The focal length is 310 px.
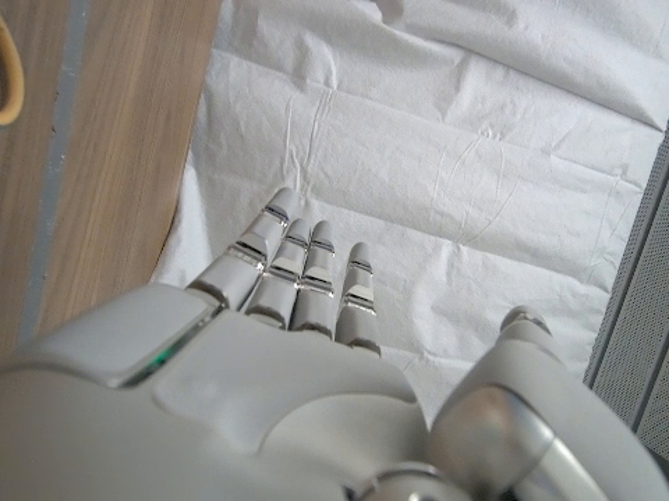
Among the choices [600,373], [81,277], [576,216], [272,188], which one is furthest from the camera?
[600,373]

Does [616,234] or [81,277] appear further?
[616,234]

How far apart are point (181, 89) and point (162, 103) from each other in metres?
0.054

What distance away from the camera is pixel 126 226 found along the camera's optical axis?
414 millimetres

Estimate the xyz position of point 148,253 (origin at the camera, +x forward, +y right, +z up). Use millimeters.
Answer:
(488, -265, -6)

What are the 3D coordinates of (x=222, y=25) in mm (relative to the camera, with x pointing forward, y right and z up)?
(525, -171, 327)

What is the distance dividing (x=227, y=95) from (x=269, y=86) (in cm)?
6.7

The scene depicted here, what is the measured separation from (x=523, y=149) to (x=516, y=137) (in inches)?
1.05

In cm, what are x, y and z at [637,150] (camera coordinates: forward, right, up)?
(57.7, 63.2, 19.2)

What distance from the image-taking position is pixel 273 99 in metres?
0.538

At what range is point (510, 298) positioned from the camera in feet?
2.005

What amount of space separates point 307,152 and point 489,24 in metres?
0.372

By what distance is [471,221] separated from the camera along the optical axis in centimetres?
57.8

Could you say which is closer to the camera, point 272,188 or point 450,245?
point 272,188

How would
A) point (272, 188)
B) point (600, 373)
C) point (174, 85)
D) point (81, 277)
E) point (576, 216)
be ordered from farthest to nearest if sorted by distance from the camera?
1. point (600, 373)
2. point (576, 216)
3. point (272, 188)
4. point (174, 85)
5. point (81, 277)

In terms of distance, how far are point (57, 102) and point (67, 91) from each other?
0.012 meters

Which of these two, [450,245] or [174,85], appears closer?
[174,85]

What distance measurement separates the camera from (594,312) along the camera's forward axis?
622mm

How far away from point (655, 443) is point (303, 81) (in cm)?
145.2

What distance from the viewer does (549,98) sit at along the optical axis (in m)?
0.564

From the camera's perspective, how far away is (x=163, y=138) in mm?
446

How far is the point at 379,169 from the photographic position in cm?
55.2

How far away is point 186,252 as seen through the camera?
20.95 inches
